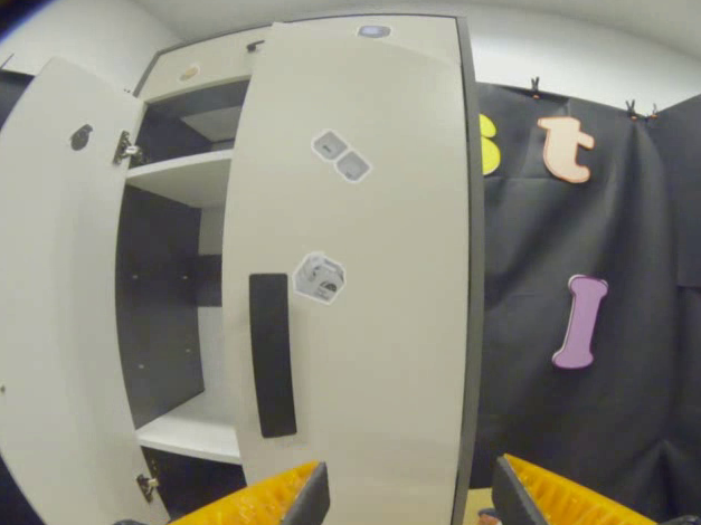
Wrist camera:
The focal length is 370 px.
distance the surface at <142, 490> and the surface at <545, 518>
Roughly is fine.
Close to 23 inches.

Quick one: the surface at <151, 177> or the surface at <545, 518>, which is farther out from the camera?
The surface at <151, 177> is farther.

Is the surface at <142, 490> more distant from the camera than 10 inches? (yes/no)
Yes

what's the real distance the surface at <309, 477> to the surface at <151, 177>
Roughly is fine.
Best guess: 20 inches.

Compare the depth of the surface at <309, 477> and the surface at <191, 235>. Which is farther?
Farther: the surface at <191, 235>

